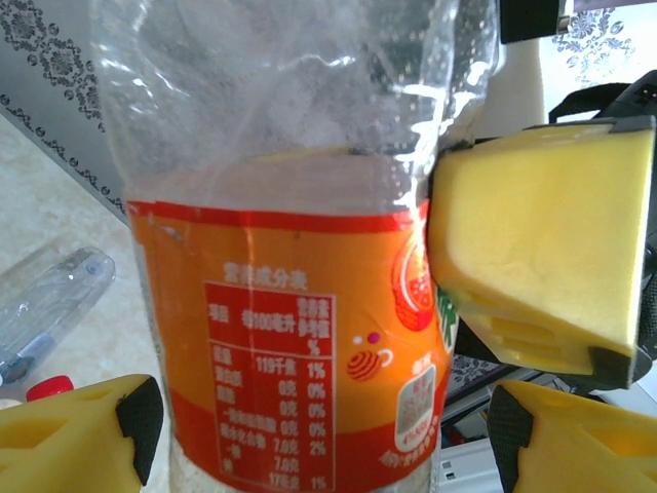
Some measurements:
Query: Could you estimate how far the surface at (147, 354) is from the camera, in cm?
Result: The depth is 46.5 cm.
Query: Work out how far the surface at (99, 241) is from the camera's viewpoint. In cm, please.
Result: It's 50.9 cm away.
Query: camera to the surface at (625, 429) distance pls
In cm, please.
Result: Approximately 7.0 cm.
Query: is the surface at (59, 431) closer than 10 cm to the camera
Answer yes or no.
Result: yes
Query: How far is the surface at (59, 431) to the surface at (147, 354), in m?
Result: approx 0.441 m
